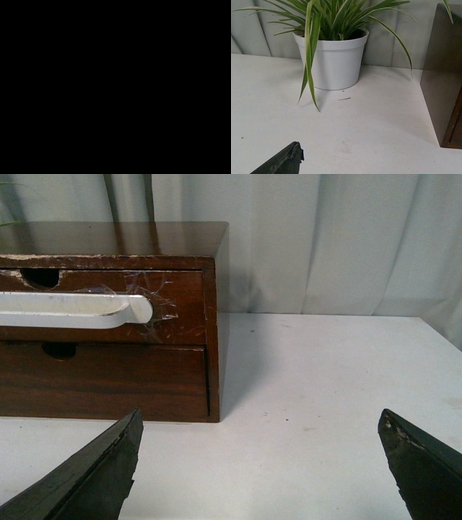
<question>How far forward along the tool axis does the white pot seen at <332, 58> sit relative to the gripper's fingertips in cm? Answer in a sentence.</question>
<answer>The gripper's remaining advance to be level with the white pot seen at <332, 58> is 40.0 cm.</answer>
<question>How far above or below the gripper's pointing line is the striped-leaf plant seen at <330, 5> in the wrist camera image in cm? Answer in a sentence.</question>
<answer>Seen from the wrist camera, the striped-leaf plant seen at <330, 5> sits off the gripper axis vertically, at 3.6 cm up.</answer>
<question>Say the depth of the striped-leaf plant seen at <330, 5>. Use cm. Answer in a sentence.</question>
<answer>The distance between the lens and the striped-leaf plant seen at <330, 5> is 44.5 cm.</answer>
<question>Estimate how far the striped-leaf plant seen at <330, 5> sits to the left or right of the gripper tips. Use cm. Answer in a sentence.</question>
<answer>The arm's lateral step to align the jaws with the striped-leaf plant seen at <330, 5> is 8.6 cm left.</answer>
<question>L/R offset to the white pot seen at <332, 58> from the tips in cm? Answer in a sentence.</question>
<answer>Lining my fingers up with the white pot seen at <332, 58> takes a sideways move of 8.7 cm left.</answer>
